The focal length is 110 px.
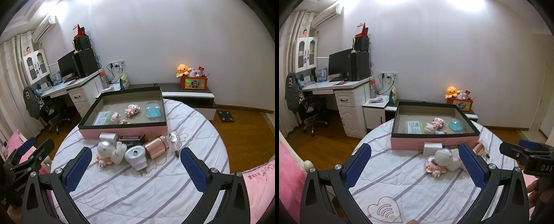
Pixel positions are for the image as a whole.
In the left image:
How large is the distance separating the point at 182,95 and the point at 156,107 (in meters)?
0.790

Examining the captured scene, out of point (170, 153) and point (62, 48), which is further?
point (62, 48)

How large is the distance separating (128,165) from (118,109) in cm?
25.4

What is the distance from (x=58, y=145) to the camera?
133.8cm

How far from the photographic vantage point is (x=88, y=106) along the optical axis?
4.120ft

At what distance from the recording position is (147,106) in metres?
0.422

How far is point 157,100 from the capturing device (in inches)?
17.55

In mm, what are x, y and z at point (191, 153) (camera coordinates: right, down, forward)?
(55, 35, 89)

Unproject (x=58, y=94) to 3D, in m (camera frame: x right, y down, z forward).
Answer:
(-1.126, -0.354, 1.229)

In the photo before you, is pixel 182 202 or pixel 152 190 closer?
pixel 182 202

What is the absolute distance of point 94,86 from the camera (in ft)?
4.260

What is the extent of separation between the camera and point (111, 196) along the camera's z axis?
0.182 m

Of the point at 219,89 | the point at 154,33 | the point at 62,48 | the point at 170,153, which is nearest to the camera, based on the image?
the point at 170,153

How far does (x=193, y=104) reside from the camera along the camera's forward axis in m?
1.059

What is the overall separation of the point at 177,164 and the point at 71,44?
204.3cm

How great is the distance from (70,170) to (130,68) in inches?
58.19

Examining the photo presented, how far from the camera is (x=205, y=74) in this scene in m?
1.113
